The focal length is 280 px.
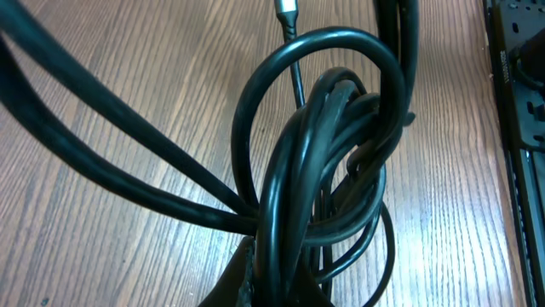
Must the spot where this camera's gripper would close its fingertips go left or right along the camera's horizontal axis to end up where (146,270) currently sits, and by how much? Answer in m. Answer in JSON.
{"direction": "left", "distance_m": 0.115}

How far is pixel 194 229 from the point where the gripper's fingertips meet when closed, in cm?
18.9

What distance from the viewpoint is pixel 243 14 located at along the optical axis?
14.17 inches

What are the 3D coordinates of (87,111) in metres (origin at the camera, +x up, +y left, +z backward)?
(0.047, 0.207, -0.305)

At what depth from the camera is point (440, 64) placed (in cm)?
34.0

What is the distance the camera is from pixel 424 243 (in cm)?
26.5

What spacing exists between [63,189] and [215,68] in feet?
0.669

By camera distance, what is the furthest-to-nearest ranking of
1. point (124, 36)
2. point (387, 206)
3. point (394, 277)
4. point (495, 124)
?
point (124, 36) → point (495, 124) → point (387, 206) → point (394, 277)

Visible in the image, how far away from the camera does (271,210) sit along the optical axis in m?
0.070

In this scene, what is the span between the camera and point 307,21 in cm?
35.8

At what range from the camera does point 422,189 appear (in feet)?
0.929

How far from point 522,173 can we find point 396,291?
18.0 centimetres

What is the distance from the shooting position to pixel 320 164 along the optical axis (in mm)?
71

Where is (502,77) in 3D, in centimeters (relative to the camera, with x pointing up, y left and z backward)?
(8.9, -26.6, -31.7)

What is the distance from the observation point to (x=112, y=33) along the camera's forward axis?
34.4 centimetres

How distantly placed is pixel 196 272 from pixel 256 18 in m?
0.307

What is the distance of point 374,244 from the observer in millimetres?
264

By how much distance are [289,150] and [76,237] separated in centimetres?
27.7

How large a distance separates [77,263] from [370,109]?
28.9 centimetres

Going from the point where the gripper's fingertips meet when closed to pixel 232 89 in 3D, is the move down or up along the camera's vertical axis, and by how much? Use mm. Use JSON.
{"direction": "up", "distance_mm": 108}

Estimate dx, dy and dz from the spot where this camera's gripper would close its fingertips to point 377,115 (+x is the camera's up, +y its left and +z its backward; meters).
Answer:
(0.046, -0.035, 0.004)

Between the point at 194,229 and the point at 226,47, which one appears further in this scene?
the point at 226,47

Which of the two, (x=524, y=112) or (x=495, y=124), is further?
(x=495, y=124)

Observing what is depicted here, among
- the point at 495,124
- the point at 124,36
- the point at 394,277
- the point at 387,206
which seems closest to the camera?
the point at 394,277

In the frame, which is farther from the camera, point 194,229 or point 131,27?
point 131,27

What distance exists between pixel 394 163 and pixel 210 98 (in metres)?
0.214

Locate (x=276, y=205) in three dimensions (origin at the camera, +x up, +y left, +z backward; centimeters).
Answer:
(-1.3, -0.1, -7.0)
